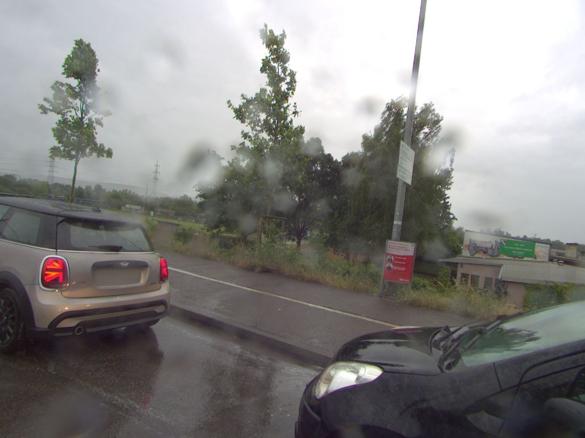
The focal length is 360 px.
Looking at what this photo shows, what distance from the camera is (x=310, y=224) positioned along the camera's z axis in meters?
43.3

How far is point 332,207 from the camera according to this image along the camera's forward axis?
39.4 m

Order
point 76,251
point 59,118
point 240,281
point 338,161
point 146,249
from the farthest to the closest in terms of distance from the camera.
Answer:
point 338,161, point 59,118, point 240,281, point 146,249, point 76,251

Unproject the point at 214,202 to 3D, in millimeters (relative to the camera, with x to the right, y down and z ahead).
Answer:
(-9955, -2066, 45734)

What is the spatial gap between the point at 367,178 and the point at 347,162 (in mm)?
8021

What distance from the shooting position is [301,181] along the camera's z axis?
40.2ft

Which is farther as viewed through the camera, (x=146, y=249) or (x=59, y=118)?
(x=59, y=118)

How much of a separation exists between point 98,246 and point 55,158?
658 inches

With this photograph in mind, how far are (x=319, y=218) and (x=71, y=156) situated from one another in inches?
1019

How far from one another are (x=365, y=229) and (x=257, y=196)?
1355 cm

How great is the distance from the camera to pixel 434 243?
46513mm

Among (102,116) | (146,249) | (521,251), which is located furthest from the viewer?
(521,251)

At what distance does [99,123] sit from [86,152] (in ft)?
7.86

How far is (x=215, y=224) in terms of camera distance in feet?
138

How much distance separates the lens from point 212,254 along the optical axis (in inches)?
421

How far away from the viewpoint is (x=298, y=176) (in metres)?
11.0

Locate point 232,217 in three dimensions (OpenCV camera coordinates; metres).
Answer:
(-6.97, -0.19, 41.87)

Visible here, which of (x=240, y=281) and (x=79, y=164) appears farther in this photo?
(x=79, y=164)

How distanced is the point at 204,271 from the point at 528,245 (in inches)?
2036

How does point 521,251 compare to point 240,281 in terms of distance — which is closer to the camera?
point 240,281

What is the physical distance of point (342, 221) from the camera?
142 ft

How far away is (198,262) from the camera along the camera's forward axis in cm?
975

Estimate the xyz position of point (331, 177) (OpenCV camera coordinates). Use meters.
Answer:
(4.43, -4.56, 41.20)
